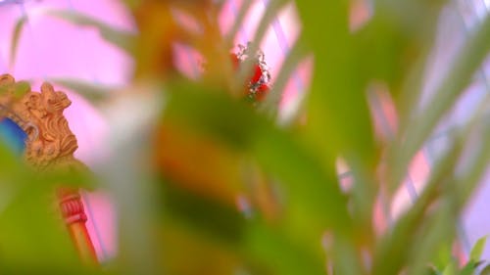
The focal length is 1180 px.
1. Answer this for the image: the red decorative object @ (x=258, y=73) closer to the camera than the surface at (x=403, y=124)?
no
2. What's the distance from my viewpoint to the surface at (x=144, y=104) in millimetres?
617 mm
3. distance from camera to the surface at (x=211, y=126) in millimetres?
622 mm
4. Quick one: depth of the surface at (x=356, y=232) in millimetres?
636 mm
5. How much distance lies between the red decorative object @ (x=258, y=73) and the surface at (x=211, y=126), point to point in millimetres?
1938 mm
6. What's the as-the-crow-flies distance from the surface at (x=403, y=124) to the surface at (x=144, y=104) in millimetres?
139 mm
